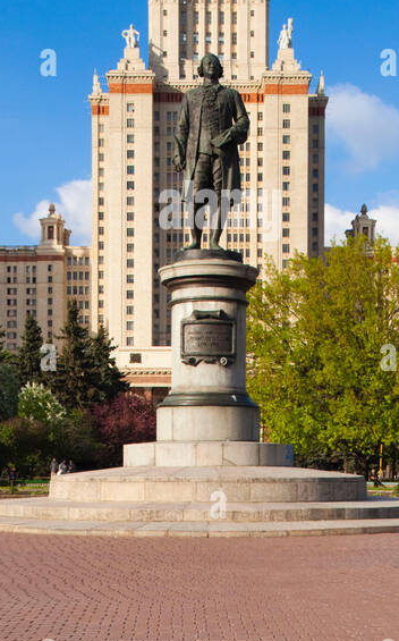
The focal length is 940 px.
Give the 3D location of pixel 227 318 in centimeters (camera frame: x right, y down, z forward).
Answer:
(68, -6, 2275)

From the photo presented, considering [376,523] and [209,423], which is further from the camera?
[209,423]

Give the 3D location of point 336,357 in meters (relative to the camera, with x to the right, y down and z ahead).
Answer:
(5.32, 1.45, 36.48)

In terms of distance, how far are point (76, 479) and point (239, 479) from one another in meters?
3.98

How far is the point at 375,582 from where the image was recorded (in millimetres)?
12175

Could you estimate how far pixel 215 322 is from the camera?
22.6 m

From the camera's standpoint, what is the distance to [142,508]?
18.5 m

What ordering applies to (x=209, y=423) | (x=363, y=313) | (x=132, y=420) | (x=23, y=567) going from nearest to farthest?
(x=23, y=567), (x=209, y=423), (x=363, y=313), (x=132, y=420)

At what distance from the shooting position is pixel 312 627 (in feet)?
30.8

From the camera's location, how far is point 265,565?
13432 millimetres

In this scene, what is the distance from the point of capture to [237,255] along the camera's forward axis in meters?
24.6

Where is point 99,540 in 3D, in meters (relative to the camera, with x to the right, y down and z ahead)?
(-1.71, 3.76, 16.34)

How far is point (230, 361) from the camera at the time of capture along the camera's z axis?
22870mm

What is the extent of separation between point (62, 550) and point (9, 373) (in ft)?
160

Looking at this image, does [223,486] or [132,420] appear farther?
[132,420]

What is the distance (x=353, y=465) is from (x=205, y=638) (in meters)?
31.2

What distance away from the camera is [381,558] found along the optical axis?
47.7 ft

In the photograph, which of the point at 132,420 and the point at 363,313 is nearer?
the point at 363,313

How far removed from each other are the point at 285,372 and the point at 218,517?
19.4m

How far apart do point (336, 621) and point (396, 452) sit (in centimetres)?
3037

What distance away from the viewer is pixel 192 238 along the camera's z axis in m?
23.5

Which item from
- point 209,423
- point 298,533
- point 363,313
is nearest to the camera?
point 298,533

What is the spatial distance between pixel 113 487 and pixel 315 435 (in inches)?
713
